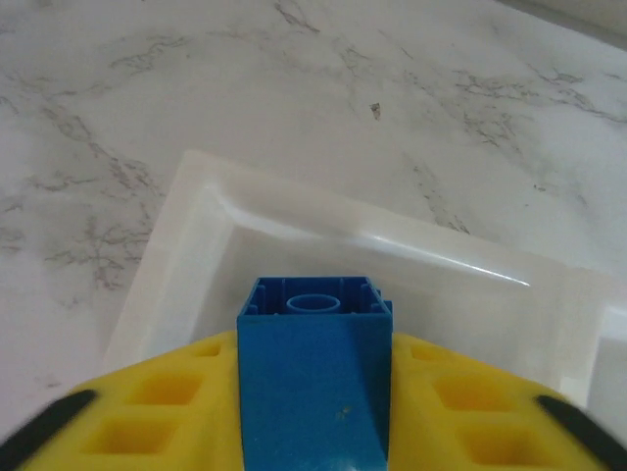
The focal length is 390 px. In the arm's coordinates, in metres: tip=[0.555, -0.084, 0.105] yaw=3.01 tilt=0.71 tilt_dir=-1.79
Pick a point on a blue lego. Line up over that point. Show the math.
Blue lego: pixel (314, 334)
Spot straight below the gripper: (316, 353)
Error right in the image ≈ -0.002 m
Error up in the image ≈ 0.006 m
Image right, in the arm's axes = (cos(yaw), sin(yaw)) = (cos(3.01), sin(3.01)) = (-0.991, 0.131)
Image up, in the arm's axes = (-sin(yaw), cos(yaw)) = (-0.131, -0.991)
Move = error right · image right + error up · image up = -0.002 · (-0.991, 0.131) + 0.006 · (-0.131, -0.991) = (0.001, -0.006) m
Goal = tip + move = (0.555, -0.084) + (0.001, -0.006) = (0.556, -0.090) m
Length of the move = √(0.001² + (-0.006)²) = 0.006 m
Already lined up (within 0.02 m)? 0.006 < 0.02, so yes
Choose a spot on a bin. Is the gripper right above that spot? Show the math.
Bin: pixel (196, 211)
Spot straight below the gripper: (316, 353)
Error right in the image ≈ -0.035 m
Error up in the image ≈ 0.039 m
Image right, in the arm's axes = (cos(yaw), sin(yaw)) = (cos(3.01), sin(3.01)) = (-0.991, 0.131)
Image up, in the arm's axes = (-sin(yaw), cos(yaw)) = (-0.131, -0.991)
Move = error right · image right + error up · image up = -0.035 · (-0.991, 0.131) + 0.039 · (-0.131, -0.991) = (0.030, -0.043) m
Goal = tip + move = (0.555, -0.084) + (0.030, -0.043) = (0.585, -0.127) m
Length of the move = √(0.030² + (-0.043)²) = 0.052 m
Lined up (within 0.02 m)? 0.052 ≥ 0.02, so no
